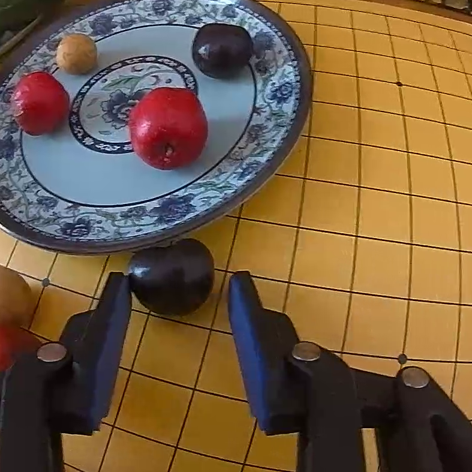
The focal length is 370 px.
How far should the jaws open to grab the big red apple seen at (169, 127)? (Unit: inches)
1.2 inches
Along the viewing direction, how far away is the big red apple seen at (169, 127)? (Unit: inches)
5.3 inches
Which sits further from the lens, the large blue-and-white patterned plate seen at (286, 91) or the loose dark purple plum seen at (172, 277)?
The large blue-and-white patterned plate
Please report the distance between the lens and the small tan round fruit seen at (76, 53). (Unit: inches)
7.2 inches
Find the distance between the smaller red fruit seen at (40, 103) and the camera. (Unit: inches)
6.3 inches
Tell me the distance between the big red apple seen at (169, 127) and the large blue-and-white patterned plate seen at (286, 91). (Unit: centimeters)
5.9 centimeters
